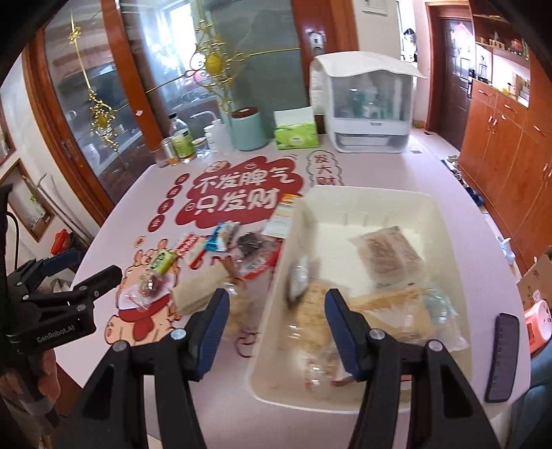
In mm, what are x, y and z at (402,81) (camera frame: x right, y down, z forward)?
(328, -408, 364)

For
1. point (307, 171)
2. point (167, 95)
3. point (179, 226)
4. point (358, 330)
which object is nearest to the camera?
point (358, 330)

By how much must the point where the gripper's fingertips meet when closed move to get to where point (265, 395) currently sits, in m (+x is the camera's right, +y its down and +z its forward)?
(-0.013, 0.128, 0.046)

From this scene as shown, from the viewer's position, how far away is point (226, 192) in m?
0.517

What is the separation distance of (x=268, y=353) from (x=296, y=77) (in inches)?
29.63

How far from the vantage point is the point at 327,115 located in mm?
529

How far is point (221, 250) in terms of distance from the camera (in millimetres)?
382

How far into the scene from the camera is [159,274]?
0.364 m

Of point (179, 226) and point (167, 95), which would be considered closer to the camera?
point (179, 226)

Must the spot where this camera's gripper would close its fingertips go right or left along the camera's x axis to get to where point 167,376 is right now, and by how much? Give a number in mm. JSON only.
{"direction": "left", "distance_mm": 38}

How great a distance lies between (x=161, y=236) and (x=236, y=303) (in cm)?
29.3

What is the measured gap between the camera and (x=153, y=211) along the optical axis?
534mm

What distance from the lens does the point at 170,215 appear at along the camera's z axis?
0.500 meters

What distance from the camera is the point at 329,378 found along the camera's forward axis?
0.207 metres

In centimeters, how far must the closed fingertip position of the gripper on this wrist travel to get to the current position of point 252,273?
22.1

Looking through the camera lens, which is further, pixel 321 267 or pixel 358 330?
pixel 321 267

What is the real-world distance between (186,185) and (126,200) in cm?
28.3

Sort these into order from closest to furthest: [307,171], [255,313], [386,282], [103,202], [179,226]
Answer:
[386,282] → [255,313] → [179,226] → [307,171] → [103,202]

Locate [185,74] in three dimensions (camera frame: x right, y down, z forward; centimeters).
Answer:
(-32.2, -57.8, 52.9)

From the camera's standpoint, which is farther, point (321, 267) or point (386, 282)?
point (321, 267)

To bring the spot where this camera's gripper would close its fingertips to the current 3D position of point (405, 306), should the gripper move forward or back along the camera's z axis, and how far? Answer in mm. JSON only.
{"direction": "forward", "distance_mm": 76}

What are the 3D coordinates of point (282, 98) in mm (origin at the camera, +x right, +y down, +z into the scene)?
(21, -483, 622)

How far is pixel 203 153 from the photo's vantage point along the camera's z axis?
2.307 feet

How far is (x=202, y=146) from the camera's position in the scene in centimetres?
68.6

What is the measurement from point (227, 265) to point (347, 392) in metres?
0.275

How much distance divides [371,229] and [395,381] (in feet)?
1.137
